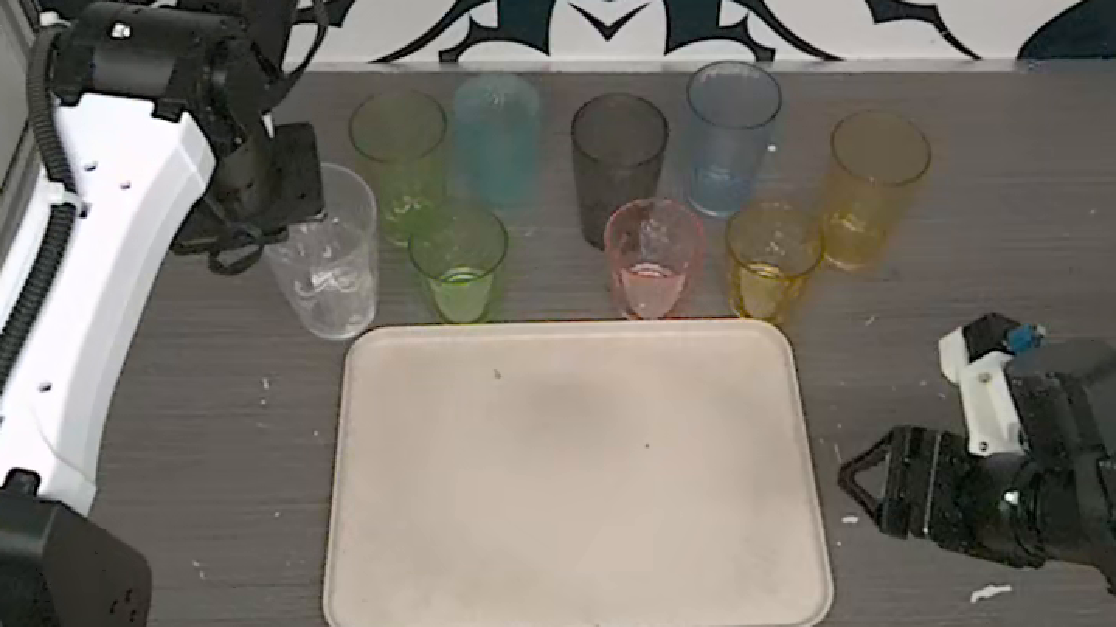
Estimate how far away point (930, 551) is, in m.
0.909
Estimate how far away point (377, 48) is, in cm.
126.9
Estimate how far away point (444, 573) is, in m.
0.896
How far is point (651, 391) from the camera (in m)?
1.004
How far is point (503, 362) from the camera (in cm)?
101.2
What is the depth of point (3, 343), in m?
0.472
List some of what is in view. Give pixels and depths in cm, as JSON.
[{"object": "tall green plastic cup", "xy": [401, 137], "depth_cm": 100.1}, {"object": "dark grey plastic cup", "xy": [618, 140], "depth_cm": 101.5}, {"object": "beige plastic tray", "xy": [571, 478], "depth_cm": 94.1}, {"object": "tall blue plastic cup", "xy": [730, 103], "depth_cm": 104.3}, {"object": "short yellow plastic cup", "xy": [772, 247], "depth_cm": 104.6}, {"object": "tall yellow plastic cup", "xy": [876, 159], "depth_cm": 98.9}]
